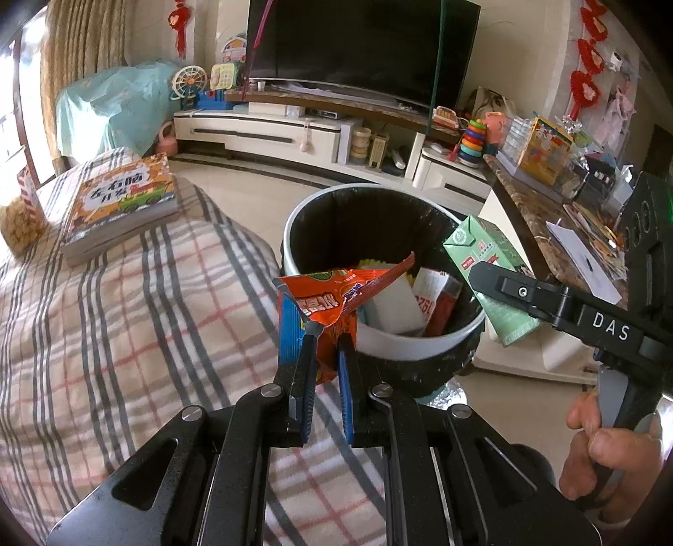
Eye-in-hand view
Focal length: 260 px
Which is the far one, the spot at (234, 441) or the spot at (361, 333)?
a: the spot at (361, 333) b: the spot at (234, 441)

a: the spot at (361, 333)

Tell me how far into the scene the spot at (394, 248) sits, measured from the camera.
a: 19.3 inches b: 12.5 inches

b: 12.5 inches

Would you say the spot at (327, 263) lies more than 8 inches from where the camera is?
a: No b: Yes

b: Yes

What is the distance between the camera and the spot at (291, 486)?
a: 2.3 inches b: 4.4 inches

b: 4.4 inches

